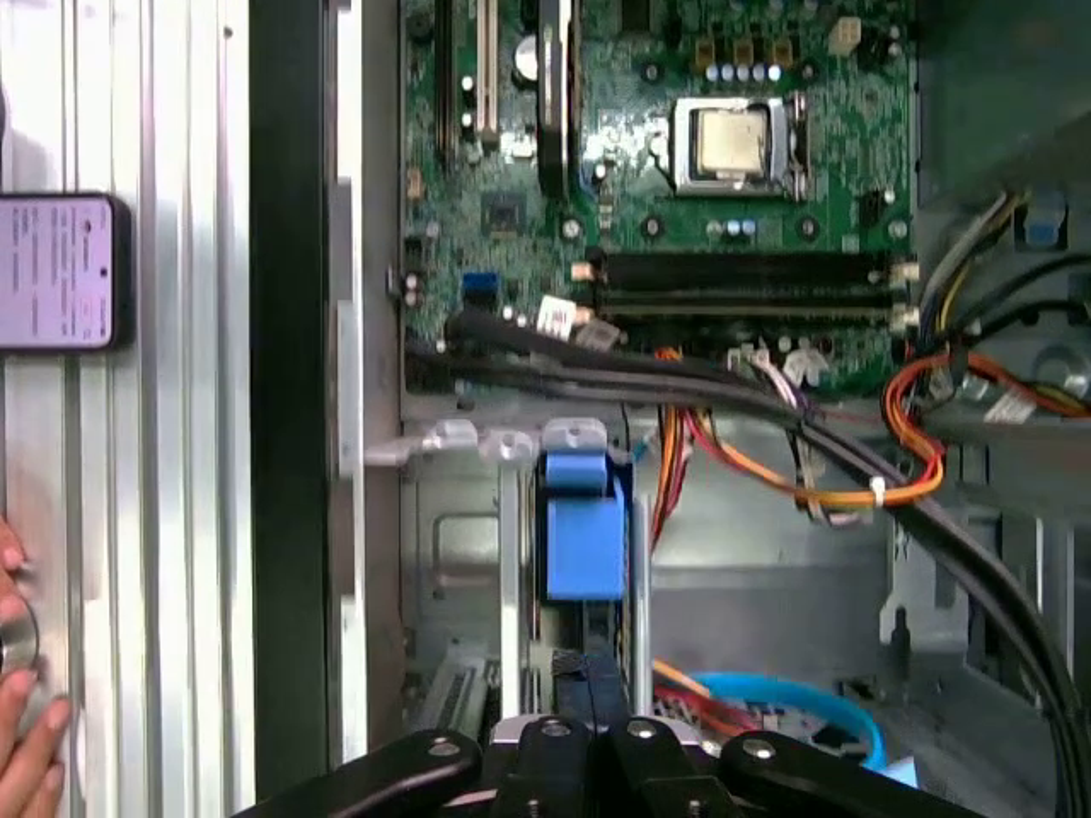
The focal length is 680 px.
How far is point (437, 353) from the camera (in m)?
0.285
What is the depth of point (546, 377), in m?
0.253
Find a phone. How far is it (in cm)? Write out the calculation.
Position in the image: (58, 273)
Edges: (68, 193), (68, 351)
Span in pixels = 351 - 193 = 158 px
True span ≈ 7.8 cm
Depth = focal length × true span / span in pixels = 680 × 7.8 / 158 = 33.6 cm
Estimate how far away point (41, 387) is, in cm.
34.0
